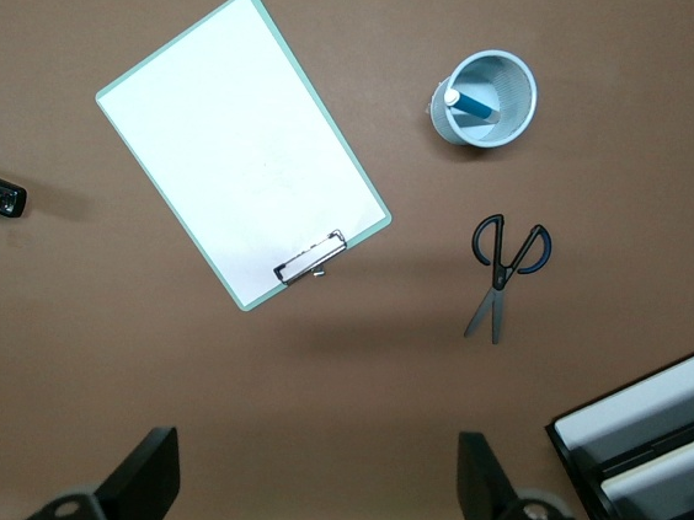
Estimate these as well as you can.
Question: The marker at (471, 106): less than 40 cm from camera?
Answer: No

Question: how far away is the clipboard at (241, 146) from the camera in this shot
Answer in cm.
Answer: About 56.6 cm.

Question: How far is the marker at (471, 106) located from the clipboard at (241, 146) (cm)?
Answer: Straight line: 26.5 cm.

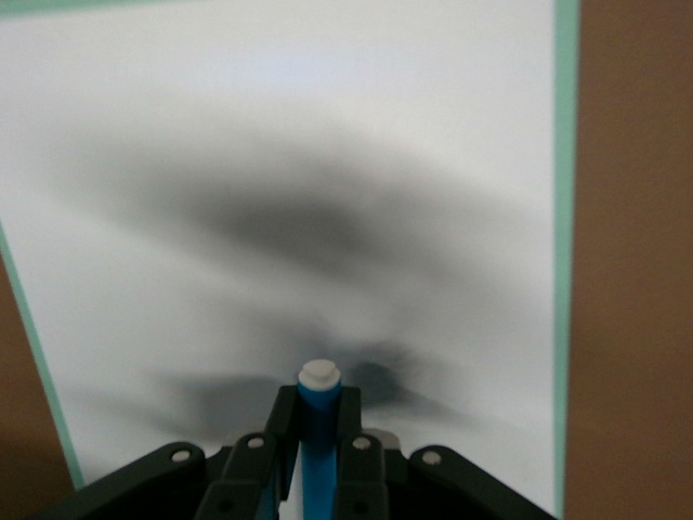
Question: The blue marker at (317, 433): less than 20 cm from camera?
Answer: Yes

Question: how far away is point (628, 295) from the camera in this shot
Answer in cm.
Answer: About 17.5 cm.

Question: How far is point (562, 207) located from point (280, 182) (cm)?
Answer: Straight line: 11.0 cm.

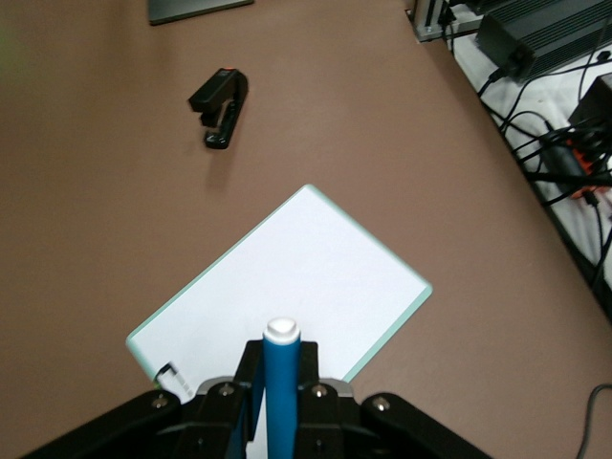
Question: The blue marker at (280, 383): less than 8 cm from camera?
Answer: No

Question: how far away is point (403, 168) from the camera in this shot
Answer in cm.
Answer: About 52.7 cm.

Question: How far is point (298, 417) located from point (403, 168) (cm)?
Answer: Straight line: 46.4 cm.

